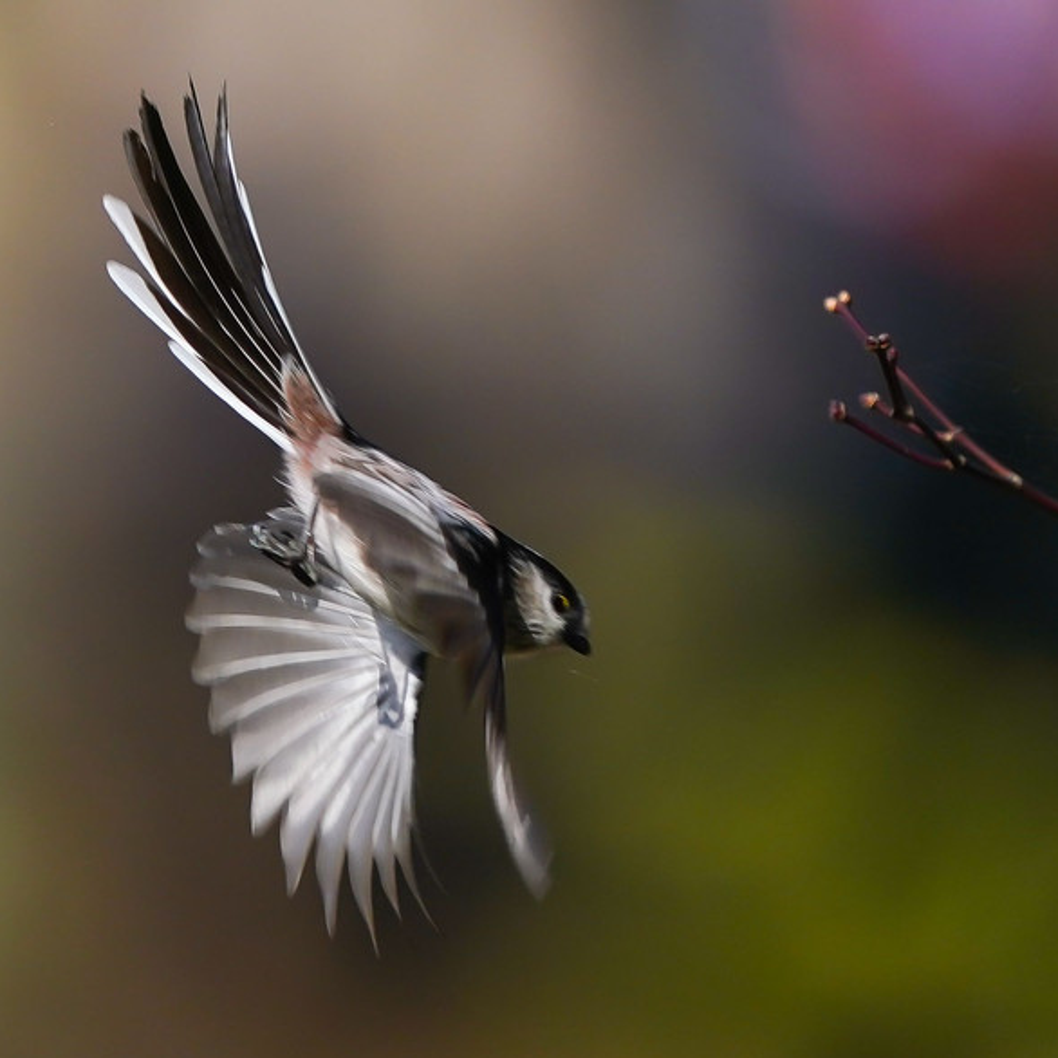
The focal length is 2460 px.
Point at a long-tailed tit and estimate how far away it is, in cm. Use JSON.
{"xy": [325, 558], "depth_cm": 36.3}
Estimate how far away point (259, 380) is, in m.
0.37
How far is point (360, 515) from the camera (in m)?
0.35
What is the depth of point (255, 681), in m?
0.40
